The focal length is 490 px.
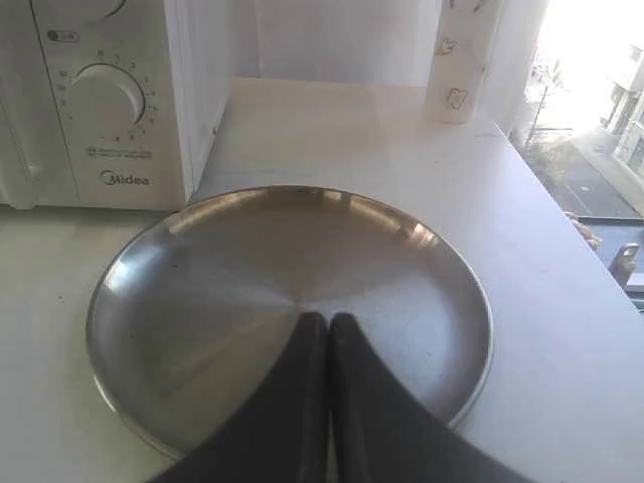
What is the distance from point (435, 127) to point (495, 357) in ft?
1.145

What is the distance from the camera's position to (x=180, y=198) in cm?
39.0

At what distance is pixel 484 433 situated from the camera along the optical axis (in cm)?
28.4

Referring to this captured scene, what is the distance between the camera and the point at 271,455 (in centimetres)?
6.3

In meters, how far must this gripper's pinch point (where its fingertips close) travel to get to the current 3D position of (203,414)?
0.182

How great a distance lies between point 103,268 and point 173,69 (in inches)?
5.96

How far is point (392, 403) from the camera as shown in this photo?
80 millimetres

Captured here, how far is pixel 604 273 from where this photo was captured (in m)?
0.410

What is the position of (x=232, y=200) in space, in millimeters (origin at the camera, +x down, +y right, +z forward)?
(-16, -70, 393)

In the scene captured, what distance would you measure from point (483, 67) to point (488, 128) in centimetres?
7.9

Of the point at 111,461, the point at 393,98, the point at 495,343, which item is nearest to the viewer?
the point at 111,461

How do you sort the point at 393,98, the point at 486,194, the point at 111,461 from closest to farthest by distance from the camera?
the point at 111,461
the point at 486,194
the point at 393,98

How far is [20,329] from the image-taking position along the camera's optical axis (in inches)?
12.37

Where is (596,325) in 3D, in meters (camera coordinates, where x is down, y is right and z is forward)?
(0.075, 0.198, 0.361)

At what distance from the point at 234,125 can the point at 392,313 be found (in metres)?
0.319

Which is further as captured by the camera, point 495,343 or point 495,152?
point 495,152

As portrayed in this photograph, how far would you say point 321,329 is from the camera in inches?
4.17

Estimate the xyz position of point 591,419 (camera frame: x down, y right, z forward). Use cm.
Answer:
(11.8, 16.0, 29.7)

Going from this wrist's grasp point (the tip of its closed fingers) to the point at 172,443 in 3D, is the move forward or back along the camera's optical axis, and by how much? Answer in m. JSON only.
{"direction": "forward", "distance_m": 0.136}

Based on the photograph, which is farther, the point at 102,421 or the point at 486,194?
the point at 486,194

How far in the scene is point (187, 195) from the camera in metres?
0.396

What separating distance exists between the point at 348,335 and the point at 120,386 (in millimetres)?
221

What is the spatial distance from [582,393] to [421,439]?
0.966 feet

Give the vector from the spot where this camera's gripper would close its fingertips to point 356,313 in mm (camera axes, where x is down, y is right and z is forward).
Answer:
(32, 25, 223)

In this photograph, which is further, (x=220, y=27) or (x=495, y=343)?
(x=220, y=27)

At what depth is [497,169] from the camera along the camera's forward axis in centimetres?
53.8

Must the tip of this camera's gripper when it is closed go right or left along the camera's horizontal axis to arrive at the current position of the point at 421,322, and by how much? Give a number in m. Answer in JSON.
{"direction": "right", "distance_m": 0.069}
